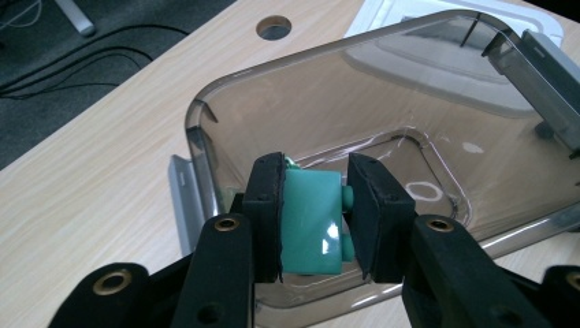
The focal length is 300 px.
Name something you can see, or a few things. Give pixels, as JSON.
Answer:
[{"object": "clear bin", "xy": [205, 103]}]

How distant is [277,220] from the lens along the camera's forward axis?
0.079 m

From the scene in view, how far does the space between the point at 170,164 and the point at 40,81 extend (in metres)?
1.480

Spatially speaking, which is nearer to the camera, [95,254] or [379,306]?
[379,306]

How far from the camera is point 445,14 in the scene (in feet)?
0.721

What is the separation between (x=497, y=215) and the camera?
0.282 m

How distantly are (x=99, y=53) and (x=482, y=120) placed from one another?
4.931 feet

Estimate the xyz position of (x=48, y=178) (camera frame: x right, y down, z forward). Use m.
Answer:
(-0.273, 0.016, 0.334)

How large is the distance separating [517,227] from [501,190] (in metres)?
0.167

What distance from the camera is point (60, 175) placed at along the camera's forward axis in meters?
0.334

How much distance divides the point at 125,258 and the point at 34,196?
5.46 inches

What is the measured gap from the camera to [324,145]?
1.060 feet

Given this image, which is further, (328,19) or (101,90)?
(101,90)

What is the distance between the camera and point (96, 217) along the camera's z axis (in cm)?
30.8

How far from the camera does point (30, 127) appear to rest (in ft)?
3.790

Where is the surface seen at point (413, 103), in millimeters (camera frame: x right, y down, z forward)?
(143, -70, 342)

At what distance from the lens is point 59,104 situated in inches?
46.98

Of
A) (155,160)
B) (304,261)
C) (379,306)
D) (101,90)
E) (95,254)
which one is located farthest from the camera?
(101,90)
